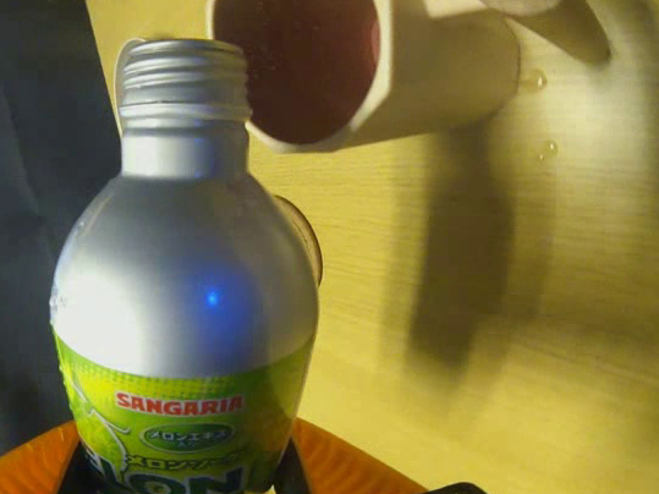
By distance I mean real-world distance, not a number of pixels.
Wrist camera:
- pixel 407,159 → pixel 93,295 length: 7.6 inches
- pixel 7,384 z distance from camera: 21.1 inches
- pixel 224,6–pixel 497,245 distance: 6.9 inches
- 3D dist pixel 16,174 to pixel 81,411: 26.4 inches
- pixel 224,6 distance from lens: 5.1 inches
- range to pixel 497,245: 7.7 inches
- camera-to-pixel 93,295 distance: 2.6 inches
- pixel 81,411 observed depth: 3.0 inches
